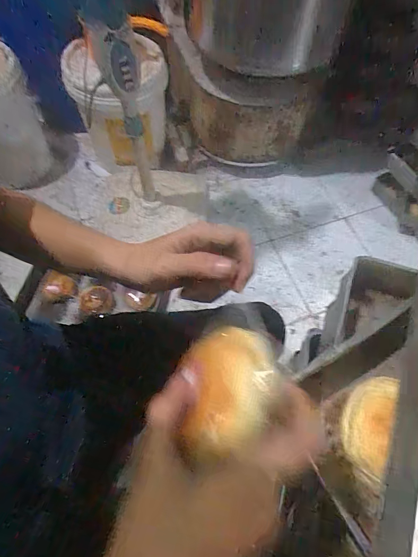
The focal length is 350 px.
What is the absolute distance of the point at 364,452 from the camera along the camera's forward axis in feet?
1.006

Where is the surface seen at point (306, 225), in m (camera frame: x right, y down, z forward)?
(0.343, -0.185, 1.232)

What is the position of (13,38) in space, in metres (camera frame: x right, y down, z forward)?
(-0.572, -0.700, 1.028)

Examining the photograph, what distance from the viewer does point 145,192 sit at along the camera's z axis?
1094mm

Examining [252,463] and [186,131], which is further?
[186,131]

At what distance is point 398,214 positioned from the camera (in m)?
1.200

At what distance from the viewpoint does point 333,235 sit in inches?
48.31

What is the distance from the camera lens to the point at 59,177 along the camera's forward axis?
111.2cm

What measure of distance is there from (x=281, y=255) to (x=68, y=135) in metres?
0.853

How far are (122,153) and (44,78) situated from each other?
1.129 feet

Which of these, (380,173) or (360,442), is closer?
(360,442)

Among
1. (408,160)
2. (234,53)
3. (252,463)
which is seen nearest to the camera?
(252,463)

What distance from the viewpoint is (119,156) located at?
1.134m

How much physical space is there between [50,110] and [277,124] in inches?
29.86

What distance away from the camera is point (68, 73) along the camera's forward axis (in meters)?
0.940

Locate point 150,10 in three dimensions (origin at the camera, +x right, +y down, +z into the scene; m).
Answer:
(-0.188, -0.869, 1.140)

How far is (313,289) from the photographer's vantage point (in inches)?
44.21

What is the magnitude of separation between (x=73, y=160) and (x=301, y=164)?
0.810 m

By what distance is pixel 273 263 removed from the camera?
46.32 inches

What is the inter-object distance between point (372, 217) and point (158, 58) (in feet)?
2.827

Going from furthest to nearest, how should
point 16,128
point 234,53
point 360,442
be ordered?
point 16,128 > point 234,53 > point 360,442

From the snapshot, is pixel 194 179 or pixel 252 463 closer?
pixel 252 463

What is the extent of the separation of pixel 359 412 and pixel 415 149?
1.045 metres
